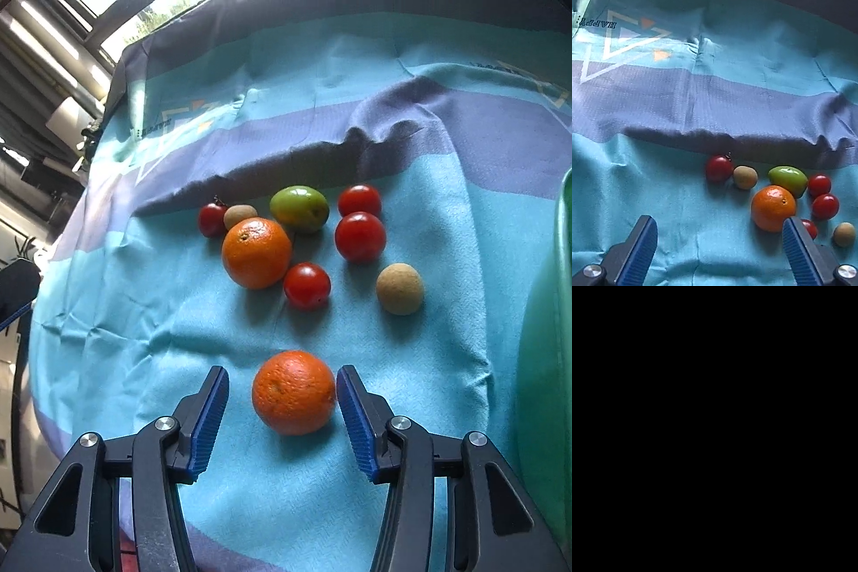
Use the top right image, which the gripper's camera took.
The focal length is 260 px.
Estimate how far from the lens the spot at pixel (x=724, y=262) is. Roughly is fine. Tell me briefly.
Answer: 0.21 metres, roughly.
Can you tell me which is farther away, the spot at pixel (x=831, y=205) or the spot at pixel (x=829, y=76)? Tell me briefly.
Answer: I think the spot at pixel (x=829, y=76).
Depth to the spot at pixel (x=583, y=233), please. Roughly is fine. Tell me briefly.
Answer: 0.19 metres, roughly.
